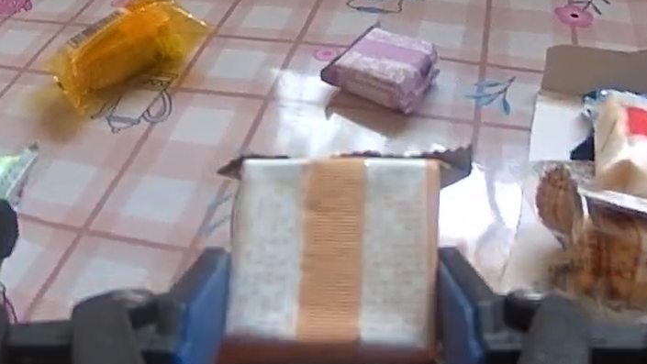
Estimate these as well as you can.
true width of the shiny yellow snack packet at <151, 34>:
4.5 cm.
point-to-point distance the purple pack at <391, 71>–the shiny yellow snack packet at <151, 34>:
15.8 cm.
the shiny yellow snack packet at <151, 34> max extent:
9.7 cm.
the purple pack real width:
5.6 cm.
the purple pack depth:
39.4 cm.
